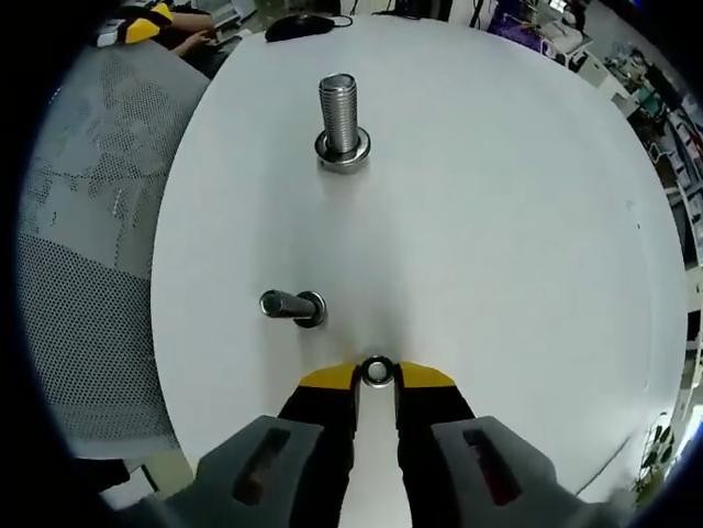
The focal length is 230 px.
**Question:** What's the distance to the small washer near (377,371) from the camera position?
a) 24 cm
b) 12 cm
**Answer:** b

**Question:** camera to the upright threaded stud near (342,119) distance pls
a) 2 cm
b) 5 cm
c) 11 cm
**Answer:** c

**Question:** Tell me by how much the surface at (197,163) is farther from the camera than the smaller stud near (291,306).
a) 12 cm
b) 8 cm
c) 3 cm
d) 5 cm
**Answer:** b

**Question:** camera to the surface at (500,117) distance pls
a) 29 cm
b) 17 cm
**Answer:** b

**Question:** what's the real distance the smaller stud near (291,306) to the white table near (527,220)
a) 17 cm
b) 9 cm
**Answer:** a

**Question:** Guess how far the white table near (527,220) is from the lens.
a) 15 cm
b) 7 cm
**Answer:** a

